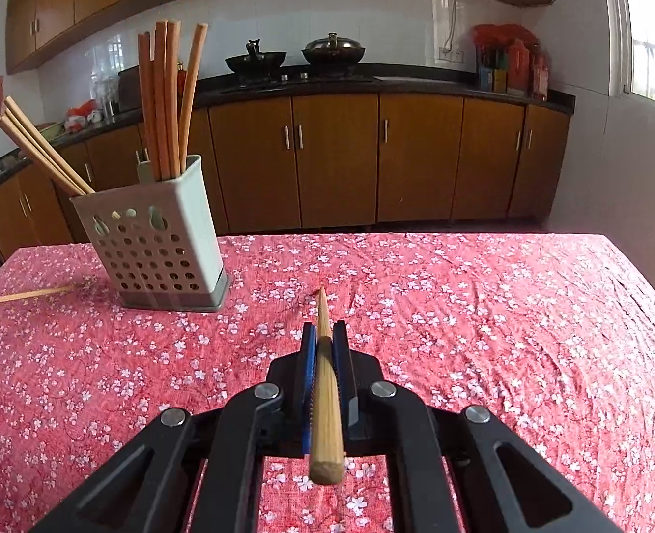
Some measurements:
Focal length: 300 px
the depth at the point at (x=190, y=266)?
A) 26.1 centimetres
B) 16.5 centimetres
A
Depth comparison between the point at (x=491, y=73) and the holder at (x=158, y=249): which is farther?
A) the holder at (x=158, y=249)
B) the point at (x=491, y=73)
B
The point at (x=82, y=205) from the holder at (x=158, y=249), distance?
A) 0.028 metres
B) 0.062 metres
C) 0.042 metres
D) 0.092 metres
D
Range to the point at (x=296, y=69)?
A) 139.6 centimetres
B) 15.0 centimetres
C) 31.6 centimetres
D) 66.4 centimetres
A
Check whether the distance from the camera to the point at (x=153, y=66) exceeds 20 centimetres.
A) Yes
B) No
B
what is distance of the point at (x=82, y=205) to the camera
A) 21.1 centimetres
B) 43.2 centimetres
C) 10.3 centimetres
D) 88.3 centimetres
A
